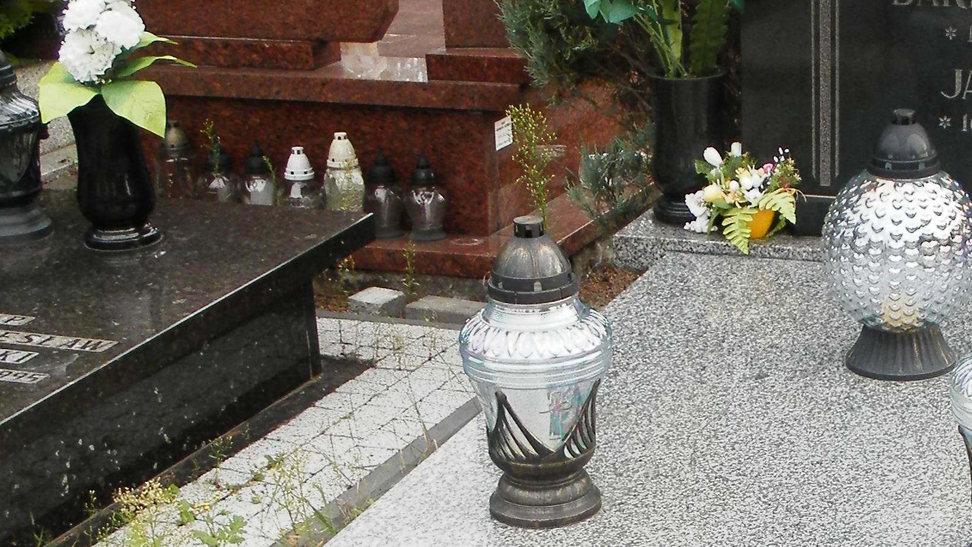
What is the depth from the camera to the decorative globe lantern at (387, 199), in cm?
431.2
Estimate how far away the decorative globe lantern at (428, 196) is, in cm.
429.8
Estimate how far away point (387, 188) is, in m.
4.266
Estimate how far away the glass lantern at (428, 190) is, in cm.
429.8
